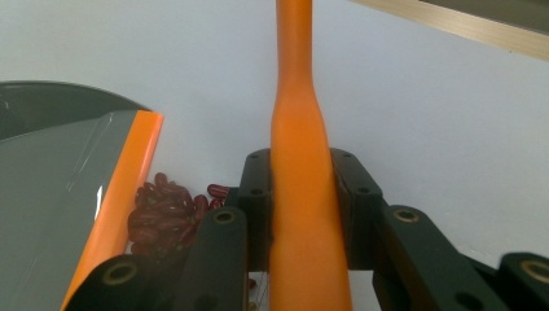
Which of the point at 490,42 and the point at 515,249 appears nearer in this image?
the point at 515,249

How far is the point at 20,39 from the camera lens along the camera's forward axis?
0.24m

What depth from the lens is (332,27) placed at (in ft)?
0.90

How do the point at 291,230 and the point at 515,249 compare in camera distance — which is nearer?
the point at 291,230

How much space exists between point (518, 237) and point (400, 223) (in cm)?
14.5

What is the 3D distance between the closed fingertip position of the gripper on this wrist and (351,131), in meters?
0.10

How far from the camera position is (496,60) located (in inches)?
10.06

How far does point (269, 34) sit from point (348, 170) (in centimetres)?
21.2

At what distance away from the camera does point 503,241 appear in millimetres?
155

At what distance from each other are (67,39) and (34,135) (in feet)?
0.37

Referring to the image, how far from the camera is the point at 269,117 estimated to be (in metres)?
0.20

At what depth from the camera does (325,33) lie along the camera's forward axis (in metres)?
0.27

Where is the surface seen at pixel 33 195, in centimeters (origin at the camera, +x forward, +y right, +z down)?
(16.1, -13.9, 2.3)

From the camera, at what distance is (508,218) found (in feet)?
0.54

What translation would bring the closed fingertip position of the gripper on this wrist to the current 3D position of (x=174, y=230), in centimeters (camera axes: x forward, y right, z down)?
(3.5, -6.1, 3.3)

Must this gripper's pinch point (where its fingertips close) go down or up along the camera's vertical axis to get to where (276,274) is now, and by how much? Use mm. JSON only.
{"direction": "down", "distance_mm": 25}

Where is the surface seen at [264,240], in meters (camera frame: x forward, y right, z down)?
(0.079, -0.003, 0.024)

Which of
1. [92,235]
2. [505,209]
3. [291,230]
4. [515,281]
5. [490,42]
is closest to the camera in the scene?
[515,281]

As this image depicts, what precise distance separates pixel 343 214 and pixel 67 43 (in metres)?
0.28

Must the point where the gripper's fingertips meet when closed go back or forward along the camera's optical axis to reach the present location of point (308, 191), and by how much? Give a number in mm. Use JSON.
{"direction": "back", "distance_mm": 25}

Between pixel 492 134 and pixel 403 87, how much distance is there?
0.07m

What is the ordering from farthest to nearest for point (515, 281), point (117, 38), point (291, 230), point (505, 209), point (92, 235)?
point (117, 38), point (505, 209), point (92, 235), point (291, 230), point (515, 281)

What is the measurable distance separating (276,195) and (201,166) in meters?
0.10

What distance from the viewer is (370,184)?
0.264 ft

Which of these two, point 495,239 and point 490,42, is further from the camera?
point 490,42

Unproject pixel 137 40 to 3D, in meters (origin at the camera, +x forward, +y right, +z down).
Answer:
(0.251, -0.122, -0.102)

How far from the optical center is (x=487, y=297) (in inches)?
1.78
